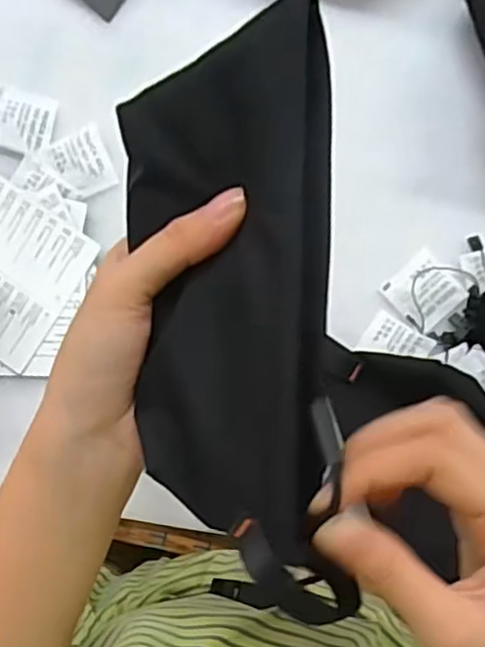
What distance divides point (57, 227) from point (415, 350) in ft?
0.816

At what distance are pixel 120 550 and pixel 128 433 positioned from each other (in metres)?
0.225

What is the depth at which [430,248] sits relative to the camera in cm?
45.8

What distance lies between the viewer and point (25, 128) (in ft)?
1.547

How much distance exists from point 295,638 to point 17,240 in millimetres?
313

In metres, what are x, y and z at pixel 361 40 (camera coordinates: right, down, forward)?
(0.076, -0.174, 0.486)

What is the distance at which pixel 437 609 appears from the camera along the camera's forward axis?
0.676 ft

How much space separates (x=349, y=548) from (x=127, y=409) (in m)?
0.110

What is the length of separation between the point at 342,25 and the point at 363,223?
12.5 cm

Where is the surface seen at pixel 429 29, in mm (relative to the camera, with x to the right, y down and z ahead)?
(119, -178, 484)

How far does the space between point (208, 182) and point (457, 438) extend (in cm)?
13.2

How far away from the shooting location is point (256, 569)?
225 millimetres

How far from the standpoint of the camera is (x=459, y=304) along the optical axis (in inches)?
17.70

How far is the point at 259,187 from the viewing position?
0.256m

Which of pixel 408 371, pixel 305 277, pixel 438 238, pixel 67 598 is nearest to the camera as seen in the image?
pixel 305 277

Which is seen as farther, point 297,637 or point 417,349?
point 417,349

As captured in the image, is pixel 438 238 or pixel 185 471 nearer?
pixel 185 471

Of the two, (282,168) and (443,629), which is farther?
(282,168)

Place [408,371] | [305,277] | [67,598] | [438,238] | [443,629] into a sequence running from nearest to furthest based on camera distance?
[443,629]
[305,277]
[67,598]
[408,371]
[438,238]

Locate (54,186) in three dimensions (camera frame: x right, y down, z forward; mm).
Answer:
(-125, -85, 465)

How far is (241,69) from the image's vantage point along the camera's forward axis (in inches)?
10.33

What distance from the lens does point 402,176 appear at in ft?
1.540

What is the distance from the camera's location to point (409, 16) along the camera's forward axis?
487 millimetres
